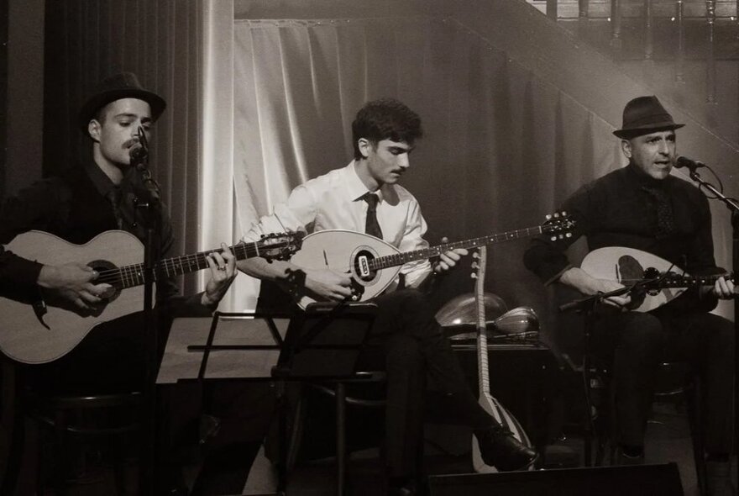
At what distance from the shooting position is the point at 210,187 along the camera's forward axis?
4301 millimetres

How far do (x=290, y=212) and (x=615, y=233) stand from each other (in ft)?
4.92

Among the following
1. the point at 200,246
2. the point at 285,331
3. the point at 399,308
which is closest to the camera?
the point at 285,331

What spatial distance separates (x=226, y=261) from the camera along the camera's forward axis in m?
3.15

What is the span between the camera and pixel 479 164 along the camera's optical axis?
4.62m

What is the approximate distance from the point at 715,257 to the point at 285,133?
238 cm

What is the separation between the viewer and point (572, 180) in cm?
467

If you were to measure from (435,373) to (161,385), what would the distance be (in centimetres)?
103

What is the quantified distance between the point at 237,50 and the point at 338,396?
2.11 metres

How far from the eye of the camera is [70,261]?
3.10 metres

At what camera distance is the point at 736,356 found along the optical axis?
3148 millimetres

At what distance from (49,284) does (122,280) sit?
0.80 feet

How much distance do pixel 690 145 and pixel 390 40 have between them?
1680 mm

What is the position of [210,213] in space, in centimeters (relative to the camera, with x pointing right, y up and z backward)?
(-79, 17, -429)

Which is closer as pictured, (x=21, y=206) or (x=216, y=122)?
(x=21, y=206)

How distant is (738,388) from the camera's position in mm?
2941

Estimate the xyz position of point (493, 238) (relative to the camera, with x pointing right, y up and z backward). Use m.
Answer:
(0.54, 0.04, -3.78)

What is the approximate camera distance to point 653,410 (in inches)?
177

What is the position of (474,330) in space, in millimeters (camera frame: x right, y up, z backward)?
(498, -391, -4074)

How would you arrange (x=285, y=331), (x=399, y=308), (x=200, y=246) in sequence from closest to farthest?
1. (x=285, y=331)
2. (x=399, y=308)
3. (x=200, y=246)

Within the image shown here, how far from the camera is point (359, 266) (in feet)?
12.1

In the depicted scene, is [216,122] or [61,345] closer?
[61,345]

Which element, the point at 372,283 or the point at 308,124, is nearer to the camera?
the point at 372,283
